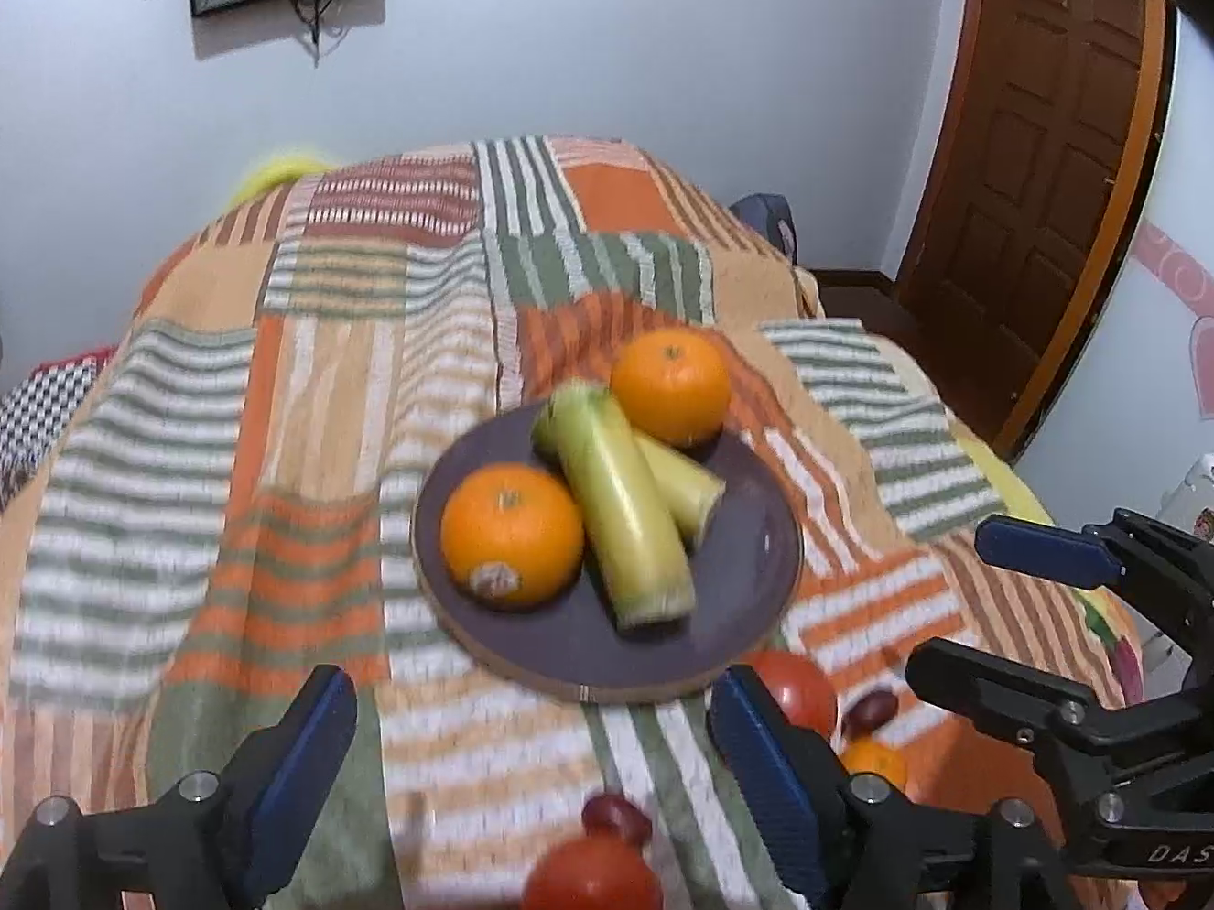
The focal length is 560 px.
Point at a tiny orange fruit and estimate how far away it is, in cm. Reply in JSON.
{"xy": [512, 535], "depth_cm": 22.9}
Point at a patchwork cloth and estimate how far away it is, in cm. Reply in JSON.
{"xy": [211, 535], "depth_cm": 28.4}
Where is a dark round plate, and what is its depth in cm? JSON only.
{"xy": [562, 646], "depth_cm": 23.8}
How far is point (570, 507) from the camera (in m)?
0.246
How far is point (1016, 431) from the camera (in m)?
0.967
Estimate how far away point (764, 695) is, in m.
0.099
